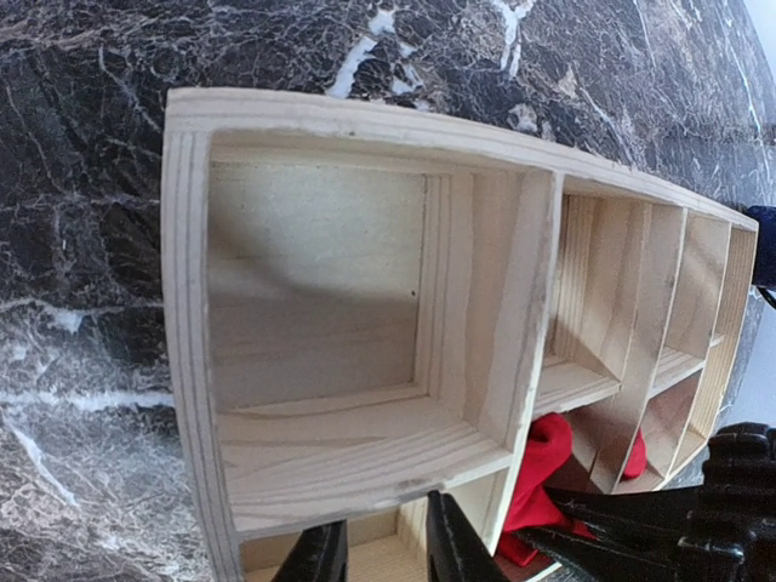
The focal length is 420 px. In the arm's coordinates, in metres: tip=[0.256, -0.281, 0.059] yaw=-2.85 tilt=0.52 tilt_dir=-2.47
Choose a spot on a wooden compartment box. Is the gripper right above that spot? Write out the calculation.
Wooden compartment box: pixel (400, 284)
Going straight down, the gripper lands at: (315, 420)
Offset right in the picture ≈ 0.030 m
Offset up in the picture ≈ 0.043 m
Picture right, in the arm's axes = (cos(yaw), sin(yaw)) = (cos(-2.85), sin(-2.85)) = (-0.958, -0.287)
Picture up, in the arm's axes = (-sin(yaw), cos(yaw)) = (0.287, -0.958)
Move = offset right * picture right + offset up * picture up = 0.030 * (-0.958, -0.287) + 0.043 * (0.287, -0.958) = (-0.016, -0.050) m
Goal = tip + move = (0.256, -0.281) + (-0.016, -0.050) = (0.240, -0.331) m
Length of the move = sqrt((-0.016)^2 + (-0.050)^2) = 0.052 m
Lined up (within 0.02 m)? 0.052 >= 0.02, so no
